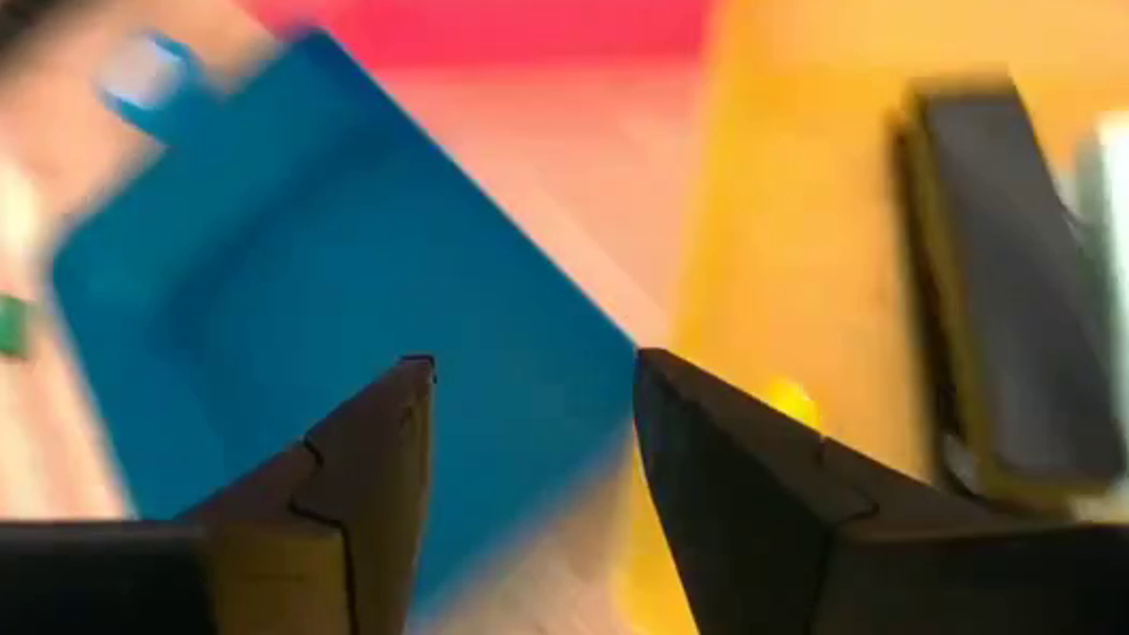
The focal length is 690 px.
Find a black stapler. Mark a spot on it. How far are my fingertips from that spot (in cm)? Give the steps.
Where the fingertips would meet: pixel (531, 379), depth ≈ 10.9 cm
Black stapler: pixel (1006, 307), depth ≈ 19.4 cm
Forward = object depth − fingertip depth = 19.4 − 10.9 = 8.5 cm
Right of the fingertips ≈ 14.3 cm
Down from the fingertips ≈ -0.5 cm
Distance = √(forward² + right² + down²) = √(8.5² + 14.3² + (-0.5)²) = 16.6 cm
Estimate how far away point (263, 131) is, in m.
0.36
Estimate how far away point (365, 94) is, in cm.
36.8
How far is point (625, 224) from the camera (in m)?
0.31
